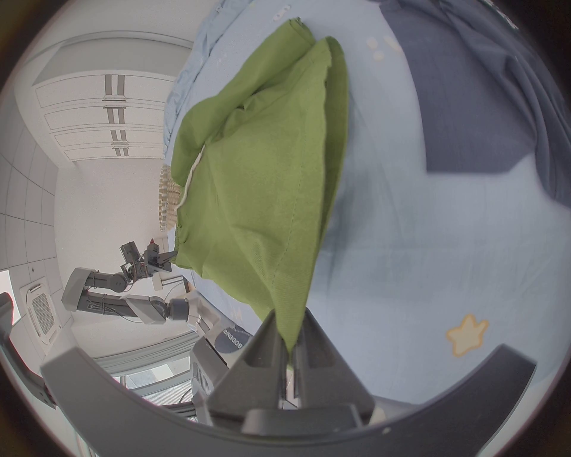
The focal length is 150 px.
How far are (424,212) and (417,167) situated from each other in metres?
0.030

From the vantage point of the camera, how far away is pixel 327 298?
0.447 ft

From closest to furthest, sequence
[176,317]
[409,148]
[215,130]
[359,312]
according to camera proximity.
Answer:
[409,148] < [359,312] < [215,130] < [176,317]

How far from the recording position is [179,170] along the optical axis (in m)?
0.298

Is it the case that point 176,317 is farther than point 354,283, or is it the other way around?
point 176,317

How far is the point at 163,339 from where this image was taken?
7.483 feet

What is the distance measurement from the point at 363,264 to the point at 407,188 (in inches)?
2.54

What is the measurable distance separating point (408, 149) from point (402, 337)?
14.1 centimetres

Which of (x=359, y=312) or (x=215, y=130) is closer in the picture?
(x=359, y=312)

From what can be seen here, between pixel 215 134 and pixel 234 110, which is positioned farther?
pixel 215 134

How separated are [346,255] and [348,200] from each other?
0.144ft

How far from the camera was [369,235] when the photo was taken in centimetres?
10.6

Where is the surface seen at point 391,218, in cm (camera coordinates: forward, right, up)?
(9.4, 7.5, 0.7)

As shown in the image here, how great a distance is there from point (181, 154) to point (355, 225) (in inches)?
13.15

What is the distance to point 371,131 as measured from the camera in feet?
0.308

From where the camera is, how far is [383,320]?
3.93 inches

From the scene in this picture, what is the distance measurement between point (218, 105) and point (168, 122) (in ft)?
3.321

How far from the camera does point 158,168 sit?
1.948 m

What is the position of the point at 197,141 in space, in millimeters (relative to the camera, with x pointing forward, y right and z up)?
(230, -157, 156)

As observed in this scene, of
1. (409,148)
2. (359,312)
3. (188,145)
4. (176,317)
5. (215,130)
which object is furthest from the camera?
(176,317)

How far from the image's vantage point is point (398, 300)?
9.3 cm

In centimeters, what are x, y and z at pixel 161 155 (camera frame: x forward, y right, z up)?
(177.3, -182.8, 109.4)

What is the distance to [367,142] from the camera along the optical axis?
0.098 m
